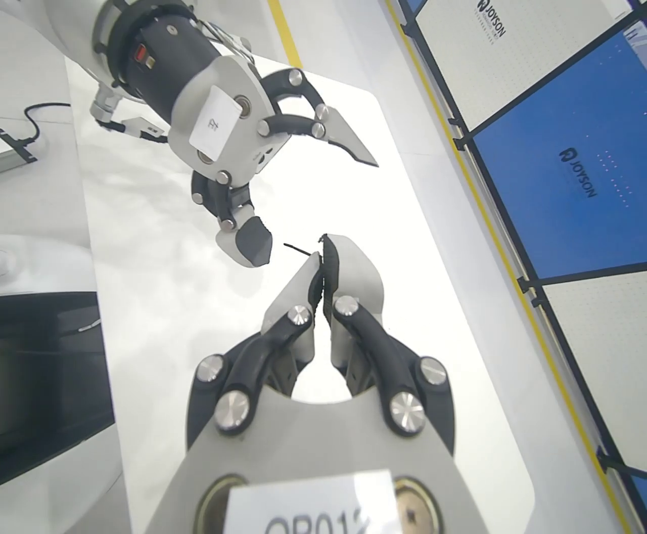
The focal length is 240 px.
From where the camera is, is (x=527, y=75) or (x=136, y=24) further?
(x=527, y=75)

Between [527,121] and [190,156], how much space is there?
98.44 inches

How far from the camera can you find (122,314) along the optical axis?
0.760ft

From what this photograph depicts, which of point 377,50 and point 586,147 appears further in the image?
point 377,50

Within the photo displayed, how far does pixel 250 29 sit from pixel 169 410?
190.3cm

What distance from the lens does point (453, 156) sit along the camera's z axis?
2.015 meters

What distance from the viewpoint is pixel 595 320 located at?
159.8 centimetres

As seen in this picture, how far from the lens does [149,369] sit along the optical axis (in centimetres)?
23.0

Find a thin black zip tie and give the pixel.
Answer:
(294, 248)

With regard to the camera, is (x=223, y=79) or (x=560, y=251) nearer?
(x=223, y=79)

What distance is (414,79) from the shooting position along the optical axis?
2069 mm

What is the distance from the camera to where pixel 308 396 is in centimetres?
29.7

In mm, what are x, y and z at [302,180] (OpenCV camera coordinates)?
(-41, -129, 395)

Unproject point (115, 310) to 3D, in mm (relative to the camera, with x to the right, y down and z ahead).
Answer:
(-217, 57, 230)

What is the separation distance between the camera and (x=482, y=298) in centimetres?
162.9

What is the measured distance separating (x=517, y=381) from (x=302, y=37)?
273.7 centimetres

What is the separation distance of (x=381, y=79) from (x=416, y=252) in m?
1.968

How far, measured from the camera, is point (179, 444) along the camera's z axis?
224 millimetres
